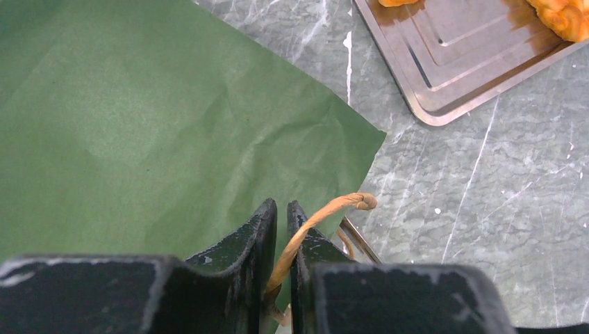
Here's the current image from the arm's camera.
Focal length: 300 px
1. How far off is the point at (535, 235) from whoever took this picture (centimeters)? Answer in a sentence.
The distance from the camera to the point at (535, 235) is 38cm.
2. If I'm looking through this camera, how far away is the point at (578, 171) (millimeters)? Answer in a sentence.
The depth of the point at (578, 171) is 403mm.
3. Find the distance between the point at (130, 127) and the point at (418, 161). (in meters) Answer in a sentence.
The straight-line distance between the point at (130, 127) and the point at (418, 161) is 0.32m.
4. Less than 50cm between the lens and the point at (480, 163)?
yes
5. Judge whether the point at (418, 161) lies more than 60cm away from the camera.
no
